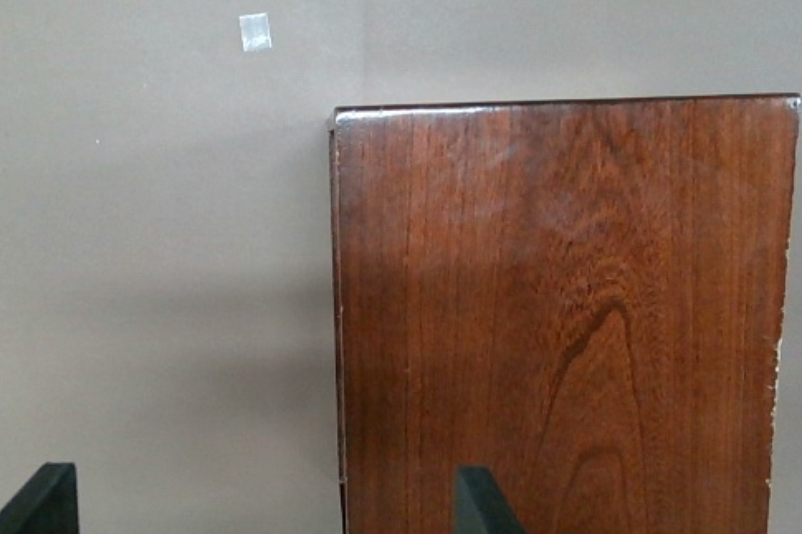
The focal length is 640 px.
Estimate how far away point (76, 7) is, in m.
0.541
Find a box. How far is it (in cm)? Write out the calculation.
Location: (559, 349)
Opposite edges: (337, 369), (777, 355)
Size in the image = sqrt((777 - 337)^2 + (369 - 355)^2) = 440 px
Actual size: about 25.5 cm
Depth = focal length * actual size / size in the image = 640 * 25.5 / 440 = 37.1 cm
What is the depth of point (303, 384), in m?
0.590
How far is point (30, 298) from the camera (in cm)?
57.9
